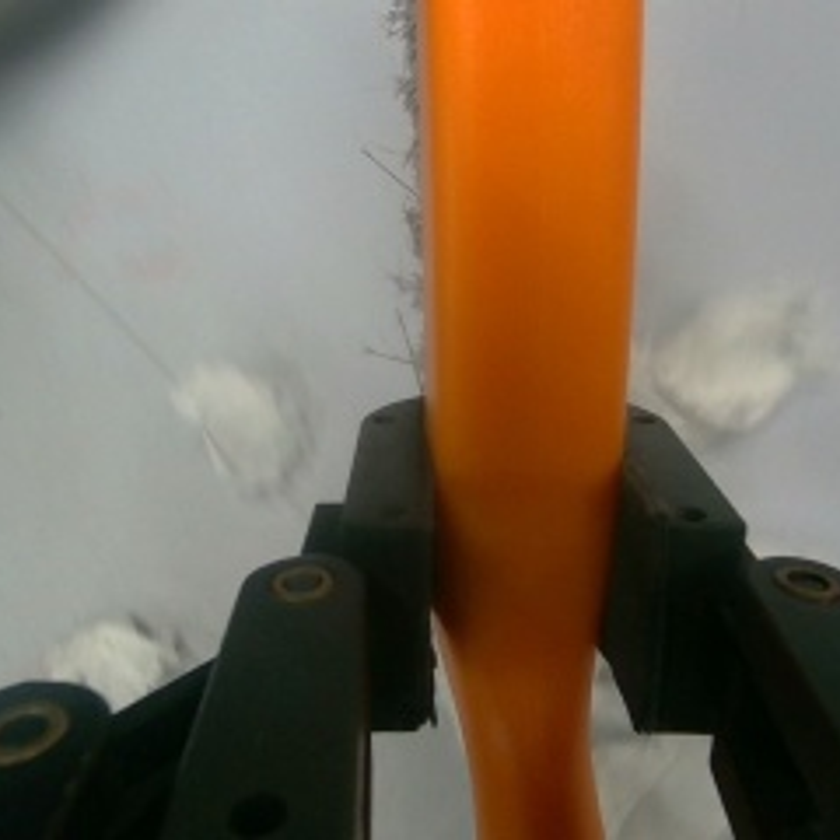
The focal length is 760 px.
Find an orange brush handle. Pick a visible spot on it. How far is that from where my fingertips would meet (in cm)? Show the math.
Where the fingertips would meet: at (500, 463), depth ≈ 11.2 cm
Orange brush handle: at (530, 61), depth ≈ 7.4 cm
Ahead = object depth - fingertip depth = 7.4 - 11.2 = -3.8 cm
Right of the fingertips ≈ 0.0 cm
Down from the fingertips ≈ -4.2 cm
Total distance = √(ahead² + right² + down²) = √((-3.8)² + 0.0² + (-4.2)²) = 5.7 cm
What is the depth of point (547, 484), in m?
0.084
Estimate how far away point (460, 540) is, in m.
0.088
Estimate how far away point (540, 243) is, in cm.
7.8
